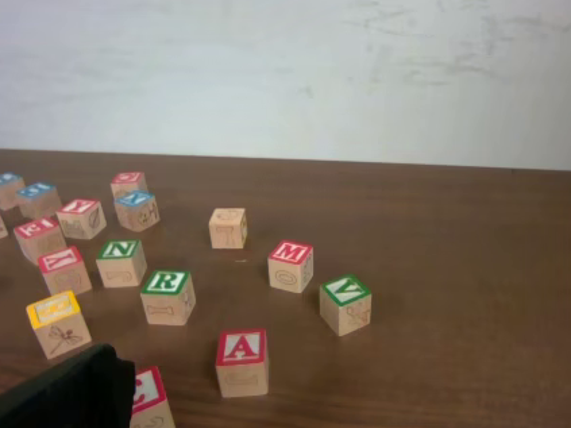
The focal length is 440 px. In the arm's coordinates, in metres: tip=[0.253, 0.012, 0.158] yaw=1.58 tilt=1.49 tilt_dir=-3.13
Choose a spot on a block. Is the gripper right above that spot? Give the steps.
Block: at (240, 358)
Where the gripper would land: below the picture
Offset right in the picture ≈ -0.061 m
Offset up in the picture ≈ 0.130 m
Picture right, in the arm's axes = (cos(yaw), sin(yaw)) = (cos(1.58), sin(1.58)) = (-0.009, 1.000)
Picture up, in the arm's axes = (-sin(yaw), cos(yaw)) = (-1.000, -0.009)
Move = offset right · picture right + offset up · picture up = -0.061 · (-0.009, 1.000) + 0.130 · (-1.000, -0.009) = (-0.129, -0.062) m
New position = tip + move = (0.253, 0.012) + (-0.129, -0.062) = (0.124, -0.050) m
Distance to move = √((-0.129)² + (-0.062)²) = 0.143 m
Lined up (within 0.02 m)? 0.143 ≥ 0.02, so no
